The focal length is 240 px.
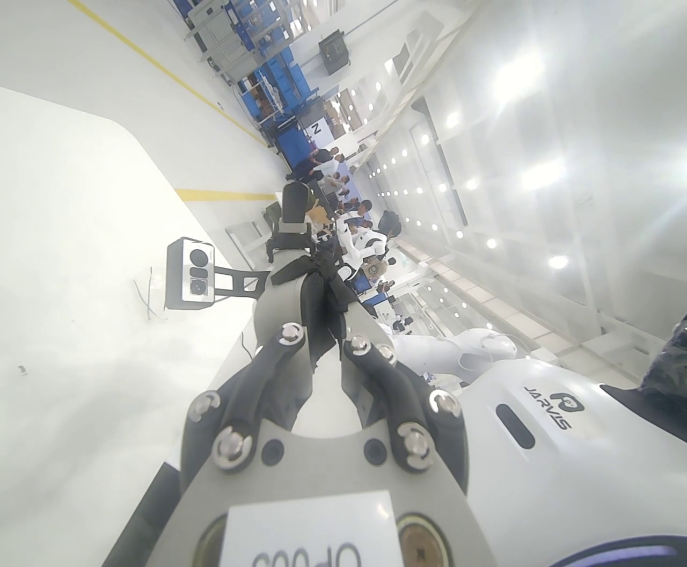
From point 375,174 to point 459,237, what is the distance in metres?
2.946

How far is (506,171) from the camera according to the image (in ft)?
13.418

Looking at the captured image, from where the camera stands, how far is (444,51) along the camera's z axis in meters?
4.305

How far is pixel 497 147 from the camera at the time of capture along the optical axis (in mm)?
4082

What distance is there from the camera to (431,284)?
6.428 m

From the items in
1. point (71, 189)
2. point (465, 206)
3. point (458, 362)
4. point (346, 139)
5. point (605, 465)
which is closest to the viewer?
point (605, 465)

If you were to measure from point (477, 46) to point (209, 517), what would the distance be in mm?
5710

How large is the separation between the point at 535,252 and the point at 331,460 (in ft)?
18.208

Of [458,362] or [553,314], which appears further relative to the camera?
[553,314]

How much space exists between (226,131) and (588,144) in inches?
190.09

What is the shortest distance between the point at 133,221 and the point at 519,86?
16.385ft

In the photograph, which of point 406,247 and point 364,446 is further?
point 406,247

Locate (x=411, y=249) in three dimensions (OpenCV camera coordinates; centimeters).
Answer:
(238.0, -94.7, 702.5)

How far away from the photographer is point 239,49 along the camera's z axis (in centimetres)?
434.0

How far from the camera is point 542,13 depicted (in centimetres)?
284.2

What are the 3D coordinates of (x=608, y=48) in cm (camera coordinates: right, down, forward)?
(288.6, -241.3, 247.7)

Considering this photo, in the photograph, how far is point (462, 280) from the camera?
6133mm

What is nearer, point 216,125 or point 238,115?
point 216,125

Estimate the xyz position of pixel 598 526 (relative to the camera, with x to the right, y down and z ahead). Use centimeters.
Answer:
(29.5, 26.9, 26.3)

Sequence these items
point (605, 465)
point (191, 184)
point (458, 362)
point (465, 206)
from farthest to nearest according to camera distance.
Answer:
point (465, 206) > point (191, 184) > point (458, 362) > point (605, 465)

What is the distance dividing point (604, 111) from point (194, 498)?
4.546 meters

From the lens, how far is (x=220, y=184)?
2.620 metres

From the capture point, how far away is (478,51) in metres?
3.744
